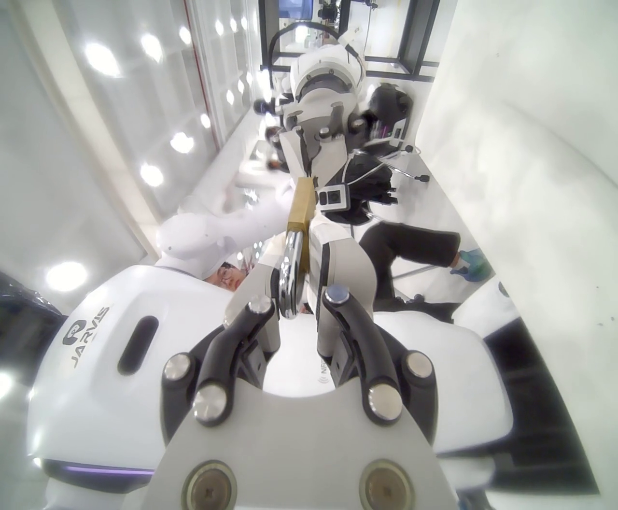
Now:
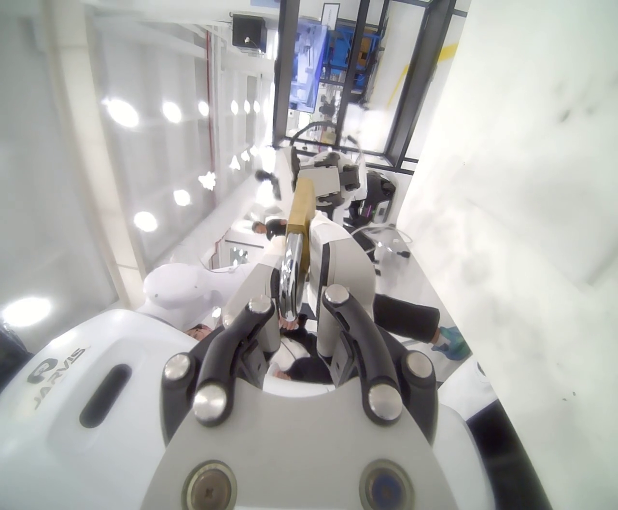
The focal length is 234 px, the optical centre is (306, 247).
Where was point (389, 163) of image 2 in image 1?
[405, 70]
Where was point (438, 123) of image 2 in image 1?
[462, 6]
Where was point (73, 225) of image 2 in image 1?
[85, 190]
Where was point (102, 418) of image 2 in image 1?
[139, 364]
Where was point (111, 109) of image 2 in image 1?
[89, 57]
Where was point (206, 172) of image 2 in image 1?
[201, 111]
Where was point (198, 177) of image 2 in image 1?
[194, 119]
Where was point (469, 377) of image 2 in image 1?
[489, 297]
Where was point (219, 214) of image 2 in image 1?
[225, 158]
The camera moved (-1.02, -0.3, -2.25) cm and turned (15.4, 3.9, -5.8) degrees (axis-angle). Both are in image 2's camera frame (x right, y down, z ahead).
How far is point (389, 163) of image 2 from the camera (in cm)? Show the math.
Same point in image 1: (405, 70)
Lens distortion: too large to triangulate
Depth ≈ 120.0 cm
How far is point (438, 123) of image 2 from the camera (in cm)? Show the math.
Same point in image 1: (462, 6)
Lens distortion: too large to triangulate
Depth ≈ 43.1 cm
